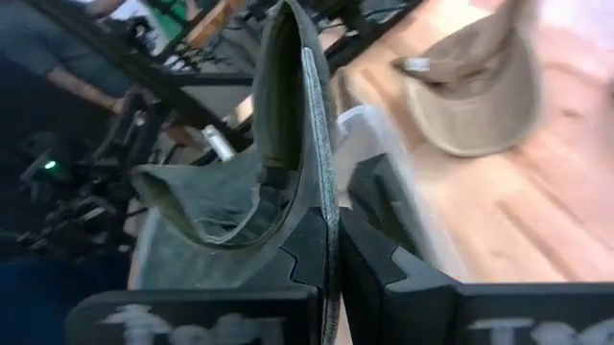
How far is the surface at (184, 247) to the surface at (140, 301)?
17.4cm
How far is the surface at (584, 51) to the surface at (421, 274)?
47.7cm
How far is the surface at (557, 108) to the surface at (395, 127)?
20.3cm
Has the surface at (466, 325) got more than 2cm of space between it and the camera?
yes
